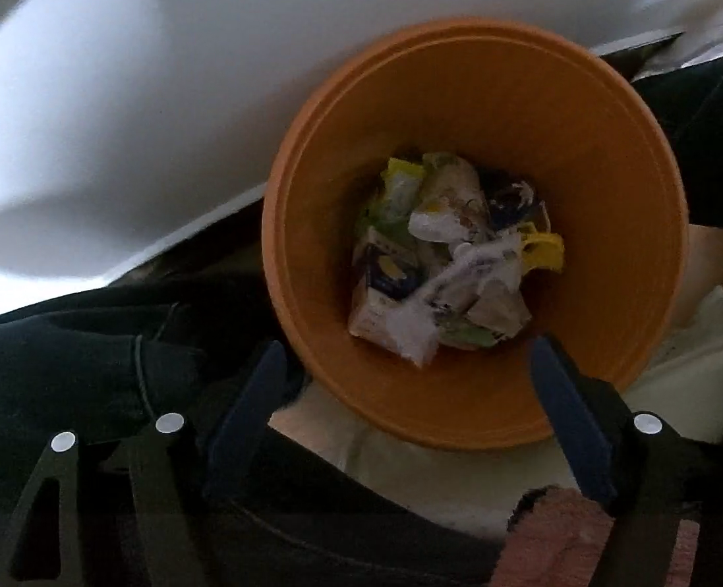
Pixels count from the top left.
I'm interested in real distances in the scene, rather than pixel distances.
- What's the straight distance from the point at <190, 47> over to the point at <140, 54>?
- ~0.9 inches
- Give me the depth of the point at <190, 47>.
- ~5.2 inches
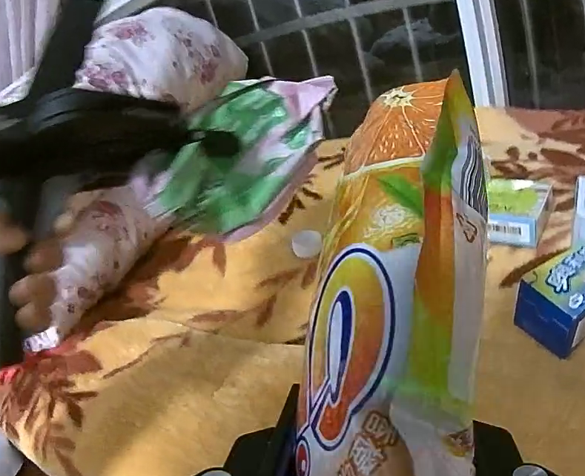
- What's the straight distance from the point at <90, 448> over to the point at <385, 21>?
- ~32.0 inches
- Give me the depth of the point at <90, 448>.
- ~12.6 inches
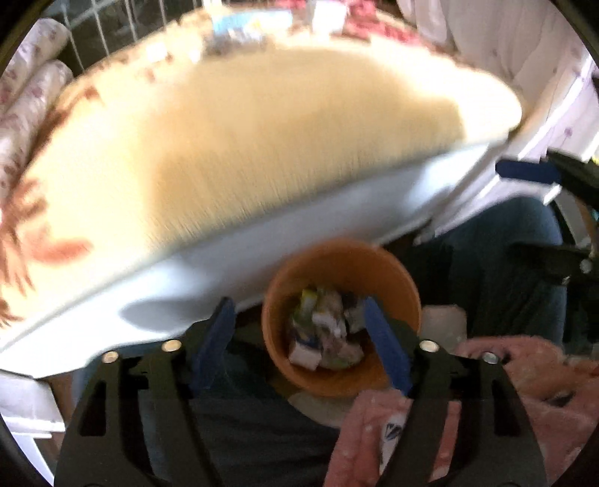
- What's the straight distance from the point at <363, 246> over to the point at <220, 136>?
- ~11.1 inches
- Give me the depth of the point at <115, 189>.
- ~3.9 inches
